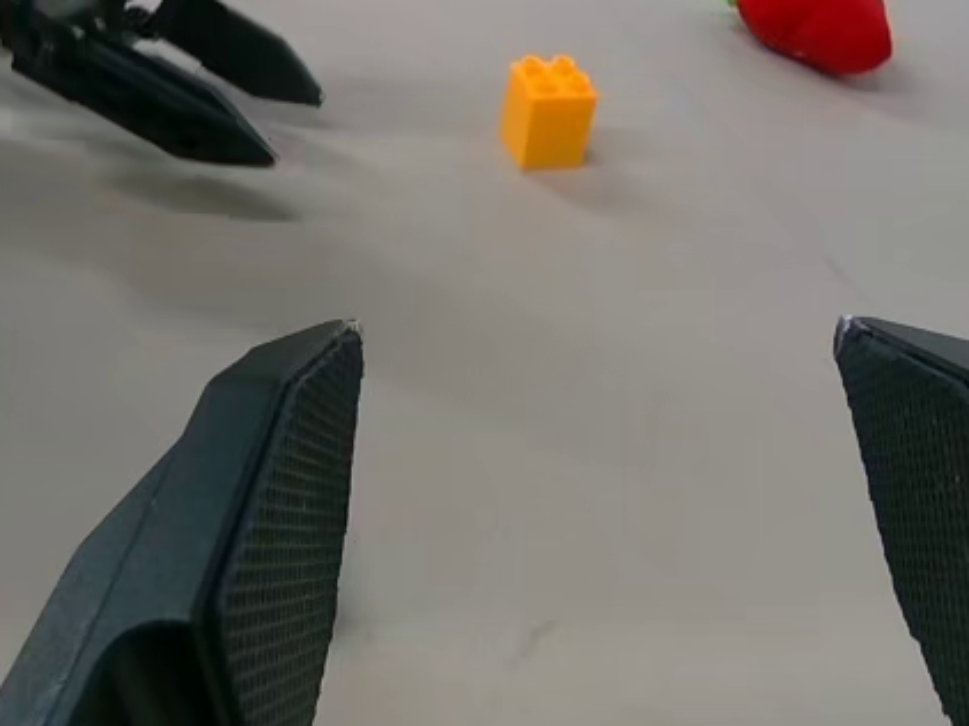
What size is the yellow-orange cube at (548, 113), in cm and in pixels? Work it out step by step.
True span ≈ 5.1 cm
Endpoints: (539, 169), (558, 56)
Span in pixels = sqrt((558 - 539)^2 + (169 - 56)^2) = 115 px
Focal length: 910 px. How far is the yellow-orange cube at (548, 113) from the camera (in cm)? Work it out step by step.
Depth = focal length * true span / span in pixels = 910 * 5.1 / 115 = 40.4 cm
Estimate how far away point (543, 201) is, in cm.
36.8
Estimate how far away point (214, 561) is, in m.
0.06
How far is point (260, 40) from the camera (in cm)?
36.8
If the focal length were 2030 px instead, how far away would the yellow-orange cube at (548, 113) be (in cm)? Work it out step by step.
Depth = focal length * true span / span in pixels = 2030 * 5.1 / 115 = 90.0 cm
